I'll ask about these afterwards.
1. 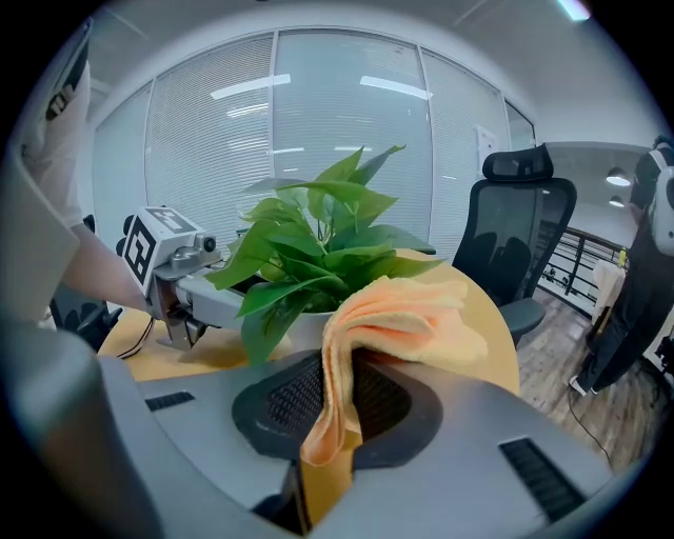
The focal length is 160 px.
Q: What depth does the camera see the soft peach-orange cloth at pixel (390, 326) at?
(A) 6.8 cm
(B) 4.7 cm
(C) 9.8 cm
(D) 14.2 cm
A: (C) 9.8 cm
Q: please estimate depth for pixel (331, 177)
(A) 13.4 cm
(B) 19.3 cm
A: (A) 13.4 cm
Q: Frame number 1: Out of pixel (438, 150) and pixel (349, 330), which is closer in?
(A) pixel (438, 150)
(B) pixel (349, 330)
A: (B) pixel (349, 330)
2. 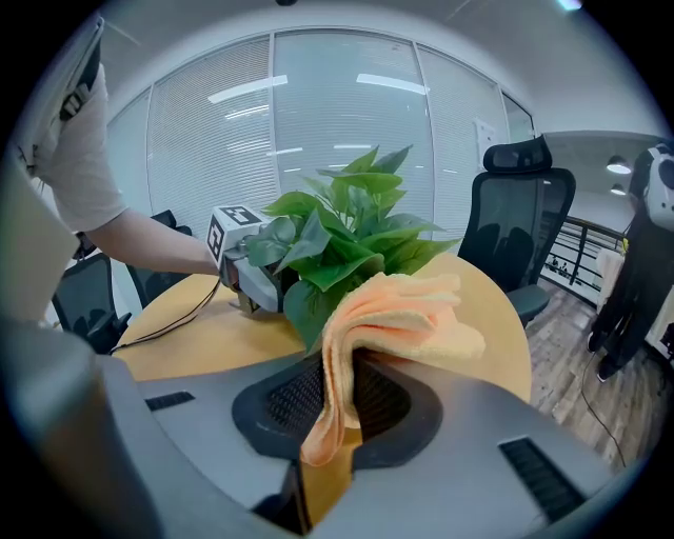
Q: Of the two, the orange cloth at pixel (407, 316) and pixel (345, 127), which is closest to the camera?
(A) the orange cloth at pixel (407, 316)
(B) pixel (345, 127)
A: (A) the orange cloth at pixel (407, 316)
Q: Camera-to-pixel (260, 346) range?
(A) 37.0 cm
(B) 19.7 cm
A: (B) 19.7 cm
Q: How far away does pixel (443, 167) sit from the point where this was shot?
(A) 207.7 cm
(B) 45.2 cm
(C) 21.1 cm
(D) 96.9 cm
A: (D) 96.9 cm
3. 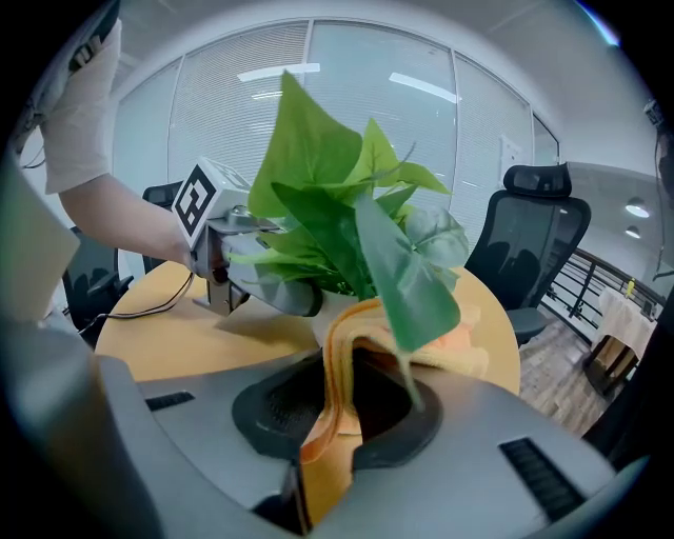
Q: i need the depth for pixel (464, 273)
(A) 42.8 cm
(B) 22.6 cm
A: (A) 42.8 cm
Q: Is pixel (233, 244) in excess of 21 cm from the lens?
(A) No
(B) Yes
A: (A) No
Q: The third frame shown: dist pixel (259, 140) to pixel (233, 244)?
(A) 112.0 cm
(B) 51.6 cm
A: (A) 112.0 cm
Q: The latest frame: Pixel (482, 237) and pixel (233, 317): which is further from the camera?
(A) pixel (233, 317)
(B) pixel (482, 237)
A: (B) pixel (482, 237)
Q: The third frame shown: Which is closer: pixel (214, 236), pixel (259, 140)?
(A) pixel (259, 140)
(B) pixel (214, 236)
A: (B) pixel (214, 236)
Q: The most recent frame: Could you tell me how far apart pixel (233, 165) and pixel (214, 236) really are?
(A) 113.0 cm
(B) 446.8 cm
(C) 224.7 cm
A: (A) 113.0 cm
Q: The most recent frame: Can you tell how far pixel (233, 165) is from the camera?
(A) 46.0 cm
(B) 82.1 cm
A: (B) 82.1 cm
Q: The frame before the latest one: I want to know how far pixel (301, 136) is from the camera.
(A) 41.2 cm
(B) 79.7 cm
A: (B) 79.7 cm
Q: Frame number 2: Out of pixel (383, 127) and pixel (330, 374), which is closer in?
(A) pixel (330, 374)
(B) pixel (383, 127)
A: (A) pixel (330, 374)
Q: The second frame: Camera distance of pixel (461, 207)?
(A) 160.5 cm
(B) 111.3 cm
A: (B) 111.3 cm
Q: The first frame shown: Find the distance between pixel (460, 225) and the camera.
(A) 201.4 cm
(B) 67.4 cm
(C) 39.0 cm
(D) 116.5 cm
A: (D) 116.5 cm
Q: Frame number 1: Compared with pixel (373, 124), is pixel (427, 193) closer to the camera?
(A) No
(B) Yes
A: (A) No
